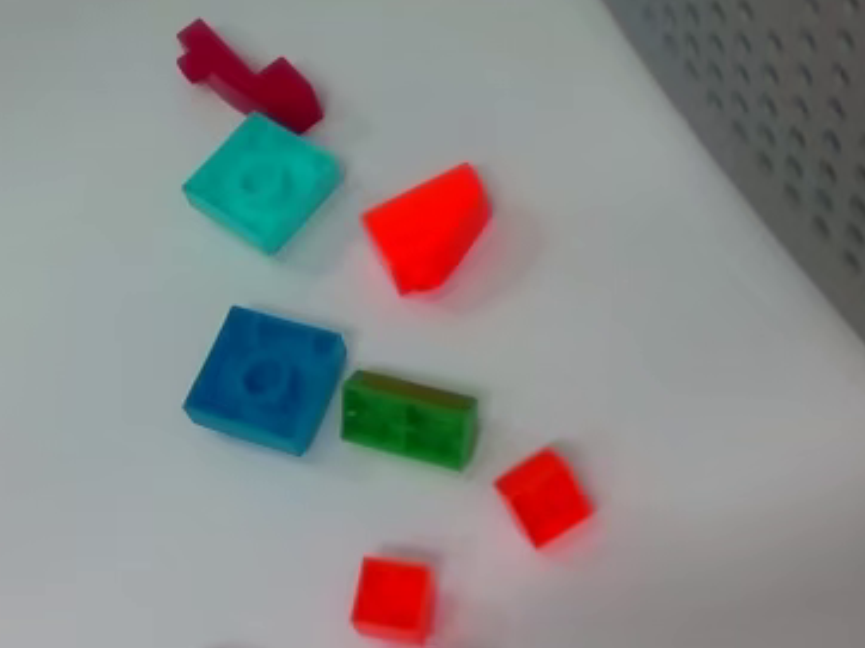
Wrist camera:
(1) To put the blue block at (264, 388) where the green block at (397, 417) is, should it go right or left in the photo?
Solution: right
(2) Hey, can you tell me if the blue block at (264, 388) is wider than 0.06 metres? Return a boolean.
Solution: false
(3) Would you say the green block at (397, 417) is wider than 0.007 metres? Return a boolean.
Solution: true
